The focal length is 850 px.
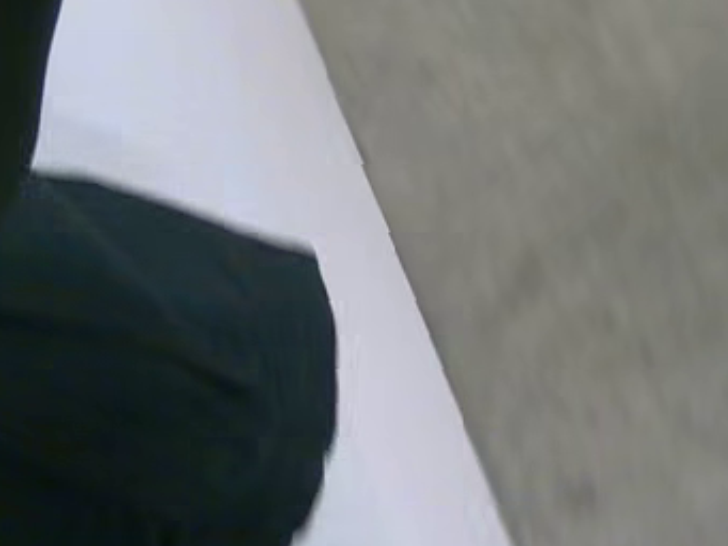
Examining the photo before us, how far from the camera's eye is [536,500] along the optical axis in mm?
691

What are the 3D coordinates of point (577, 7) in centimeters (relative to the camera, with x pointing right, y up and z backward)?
(19.4, 24.2, -73.4)

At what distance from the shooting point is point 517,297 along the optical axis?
2.386 feet

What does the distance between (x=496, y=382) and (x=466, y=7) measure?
36.3cm

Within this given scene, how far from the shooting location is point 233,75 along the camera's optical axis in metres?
0.71

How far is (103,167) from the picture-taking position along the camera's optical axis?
516 mm

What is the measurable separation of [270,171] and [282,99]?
0.394 feet

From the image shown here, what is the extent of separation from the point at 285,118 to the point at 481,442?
33.0 centimetres

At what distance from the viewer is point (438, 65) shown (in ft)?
2.66

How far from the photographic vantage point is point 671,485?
633 millimetres

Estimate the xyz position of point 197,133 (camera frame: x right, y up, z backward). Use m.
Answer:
(-0.120, 0.102, -0.621)

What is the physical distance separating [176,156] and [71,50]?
94 millimetres

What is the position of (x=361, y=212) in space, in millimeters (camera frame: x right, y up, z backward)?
(-1, 57, -782)

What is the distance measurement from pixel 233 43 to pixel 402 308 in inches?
10.93

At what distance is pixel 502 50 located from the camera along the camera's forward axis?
77.2 cm

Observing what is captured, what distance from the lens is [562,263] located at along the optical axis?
0.71 meters

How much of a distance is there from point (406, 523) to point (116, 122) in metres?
0.33

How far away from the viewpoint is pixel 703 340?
0.63 meters
